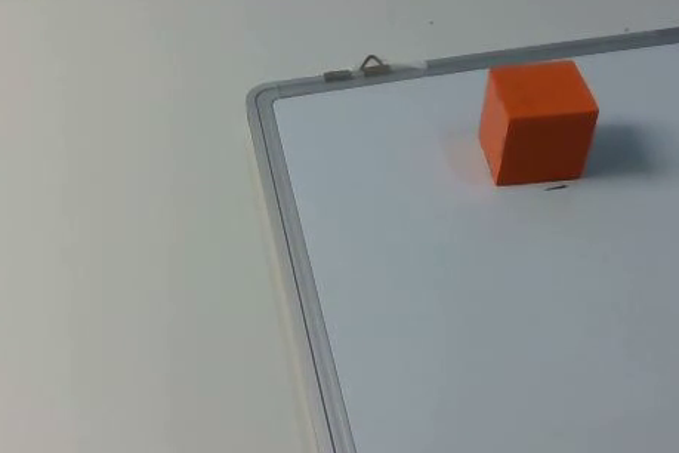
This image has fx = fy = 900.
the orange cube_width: 6.7 cm.
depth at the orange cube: 49.8 cm.
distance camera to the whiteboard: 47.0 cm.
